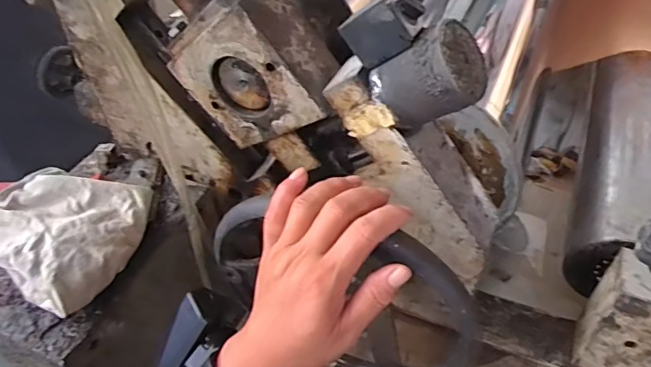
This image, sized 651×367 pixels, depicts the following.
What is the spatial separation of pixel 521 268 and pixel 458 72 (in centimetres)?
155.0

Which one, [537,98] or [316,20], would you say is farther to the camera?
[537,98]

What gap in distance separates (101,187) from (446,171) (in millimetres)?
293

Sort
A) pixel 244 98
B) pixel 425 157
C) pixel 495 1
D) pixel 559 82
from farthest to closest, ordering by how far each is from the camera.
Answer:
pixel 559 82, pixel 495 1, pixel 244 98, pixel 425 157

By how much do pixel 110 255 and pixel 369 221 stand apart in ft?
0.721

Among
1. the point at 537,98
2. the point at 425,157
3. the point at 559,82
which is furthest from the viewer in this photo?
the point at 559,82

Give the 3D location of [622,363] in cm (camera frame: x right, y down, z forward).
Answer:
(26.6, 16.1, 43.4)

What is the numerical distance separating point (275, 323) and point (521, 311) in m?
0.312

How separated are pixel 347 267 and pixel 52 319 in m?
0.254

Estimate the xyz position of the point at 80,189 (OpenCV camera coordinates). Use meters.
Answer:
(-0.210, 0.005, 0.420)

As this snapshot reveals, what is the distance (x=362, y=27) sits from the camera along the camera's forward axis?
331 mm

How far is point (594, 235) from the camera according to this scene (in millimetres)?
483

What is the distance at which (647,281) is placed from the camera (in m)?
0.381

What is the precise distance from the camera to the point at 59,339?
0.377m

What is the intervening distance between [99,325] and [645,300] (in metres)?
0.428

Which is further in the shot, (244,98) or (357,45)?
(244,98)

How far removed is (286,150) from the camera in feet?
1.389

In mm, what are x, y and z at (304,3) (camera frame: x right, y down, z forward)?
(-18, -158, 429)

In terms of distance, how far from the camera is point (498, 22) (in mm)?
636

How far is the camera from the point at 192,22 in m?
0.372

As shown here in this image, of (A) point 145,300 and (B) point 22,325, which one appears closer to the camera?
(B) point 22,325

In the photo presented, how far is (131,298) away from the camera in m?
0.417

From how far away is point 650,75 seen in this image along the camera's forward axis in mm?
642
